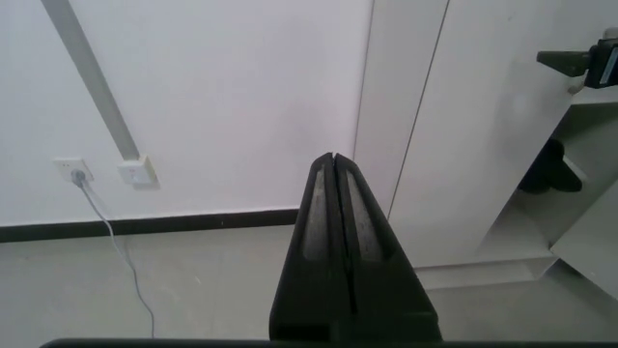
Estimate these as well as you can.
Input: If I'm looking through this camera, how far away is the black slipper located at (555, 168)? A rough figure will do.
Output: around 59 cm
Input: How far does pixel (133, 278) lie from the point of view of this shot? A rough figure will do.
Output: around 73 cm
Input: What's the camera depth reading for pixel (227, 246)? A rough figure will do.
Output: around 80 cm
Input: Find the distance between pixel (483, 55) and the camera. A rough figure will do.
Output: around 34 cm
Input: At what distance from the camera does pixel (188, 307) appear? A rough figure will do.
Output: around 70 cm
